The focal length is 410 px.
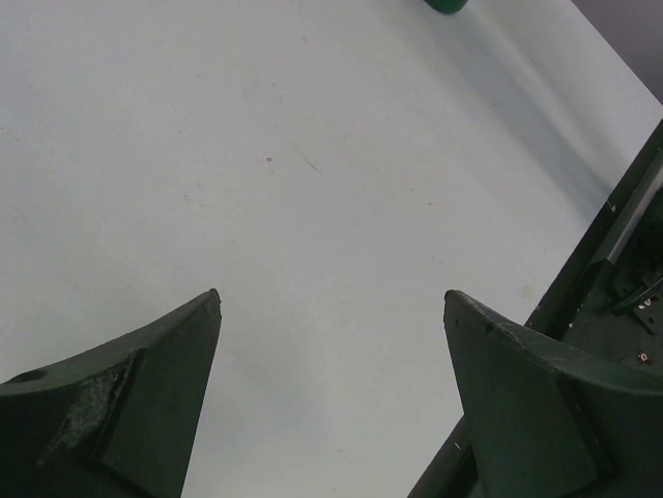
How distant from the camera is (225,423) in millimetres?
251

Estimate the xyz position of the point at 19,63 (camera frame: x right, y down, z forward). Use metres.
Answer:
(-0.212, -0.127, 0.270)

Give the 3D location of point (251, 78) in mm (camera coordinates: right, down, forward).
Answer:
(-69, -143, 332)

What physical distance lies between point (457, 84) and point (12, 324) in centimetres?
42.3

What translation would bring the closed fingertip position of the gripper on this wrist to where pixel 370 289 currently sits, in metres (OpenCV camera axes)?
(0.029, 0.011, 0.164)

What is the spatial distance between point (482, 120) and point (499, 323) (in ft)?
1.184

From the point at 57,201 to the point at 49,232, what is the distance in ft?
0.069

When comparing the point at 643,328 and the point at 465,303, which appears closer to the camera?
the point at 465,303

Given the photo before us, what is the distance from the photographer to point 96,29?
0.297m

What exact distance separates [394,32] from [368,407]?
35.5 centimetres

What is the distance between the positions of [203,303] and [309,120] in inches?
9.64

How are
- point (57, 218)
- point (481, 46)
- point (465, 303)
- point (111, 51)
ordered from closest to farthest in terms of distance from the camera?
point (465, 303)
point (57, 218)
point (111, 51)
point (481, 46)

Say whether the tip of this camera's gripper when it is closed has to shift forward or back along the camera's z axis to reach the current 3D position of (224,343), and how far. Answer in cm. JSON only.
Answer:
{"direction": "forward", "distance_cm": 11.5}

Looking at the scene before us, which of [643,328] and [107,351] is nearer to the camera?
[107,351]

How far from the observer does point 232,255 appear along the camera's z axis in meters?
0.283

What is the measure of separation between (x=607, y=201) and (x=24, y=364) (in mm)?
552

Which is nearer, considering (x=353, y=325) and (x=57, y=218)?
(x=57, y=218)

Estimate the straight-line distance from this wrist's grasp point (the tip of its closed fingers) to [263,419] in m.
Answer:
0.149

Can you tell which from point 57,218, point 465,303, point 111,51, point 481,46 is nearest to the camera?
point 465,303

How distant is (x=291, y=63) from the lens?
0.350 meters

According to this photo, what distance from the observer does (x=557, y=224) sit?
1.352ft

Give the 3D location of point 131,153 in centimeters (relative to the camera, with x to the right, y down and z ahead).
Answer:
(-14.1, -6.9, 27.8)

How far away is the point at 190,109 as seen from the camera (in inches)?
11.97

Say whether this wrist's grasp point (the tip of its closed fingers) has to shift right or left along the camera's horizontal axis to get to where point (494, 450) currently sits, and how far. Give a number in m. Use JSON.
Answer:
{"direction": "right", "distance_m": 0.043}

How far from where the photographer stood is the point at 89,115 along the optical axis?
276 millimetres

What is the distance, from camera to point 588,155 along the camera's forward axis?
0.466 metres

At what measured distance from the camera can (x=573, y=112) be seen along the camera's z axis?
0.479 meters
